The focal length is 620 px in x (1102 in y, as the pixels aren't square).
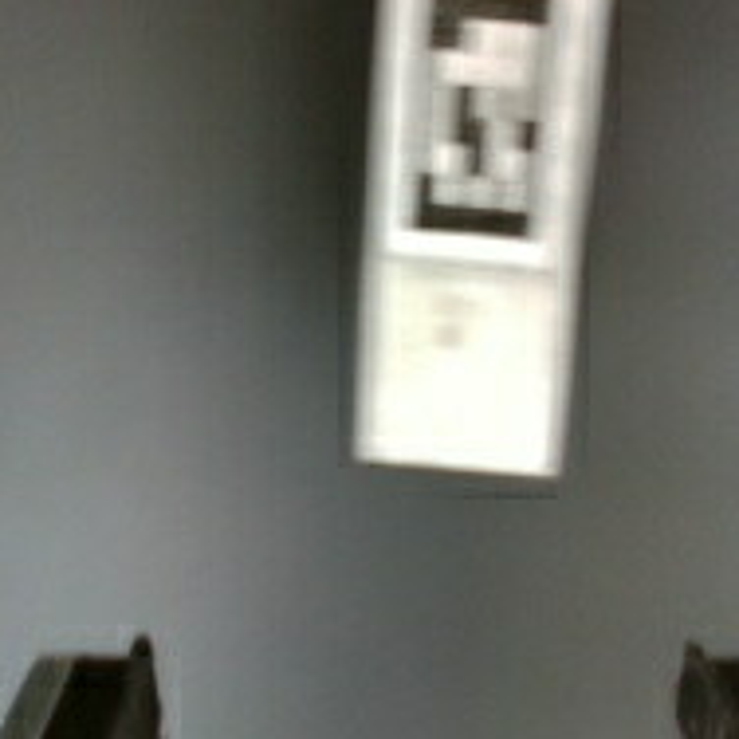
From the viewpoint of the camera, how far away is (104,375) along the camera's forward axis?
0.441 ft

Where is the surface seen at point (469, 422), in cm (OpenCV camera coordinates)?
(1.7, 0.5, 10.3)

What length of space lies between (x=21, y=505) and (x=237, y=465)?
1.91 inches

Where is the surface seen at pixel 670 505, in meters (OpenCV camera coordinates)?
(0.065, 0.016, 0.134)

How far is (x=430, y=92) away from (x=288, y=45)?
3.9cm

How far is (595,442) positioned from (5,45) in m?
0.130

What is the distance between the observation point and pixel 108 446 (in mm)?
137

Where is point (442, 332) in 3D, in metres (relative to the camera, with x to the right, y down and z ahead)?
(0.012, -0.003, 0.101)

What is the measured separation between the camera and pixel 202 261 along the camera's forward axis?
130 mm

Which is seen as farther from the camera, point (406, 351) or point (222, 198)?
point (222, 198)

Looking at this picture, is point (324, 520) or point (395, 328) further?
point (324, 520)

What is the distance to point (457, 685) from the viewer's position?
0.141 metres

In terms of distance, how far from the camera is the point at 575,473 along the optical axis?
133 mm

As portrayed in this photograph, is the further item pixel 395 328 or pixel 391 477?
pixel 391 477

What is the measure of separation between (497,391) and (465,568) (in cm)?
4.2

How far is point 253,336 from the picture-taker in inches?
5.19

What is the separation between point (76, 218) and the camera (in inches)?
5.12

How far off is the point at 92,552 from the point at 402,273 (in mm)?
84

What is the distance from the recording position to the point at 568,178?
0.319 feet

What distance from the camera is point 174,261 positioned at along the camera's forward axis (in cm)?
13.0
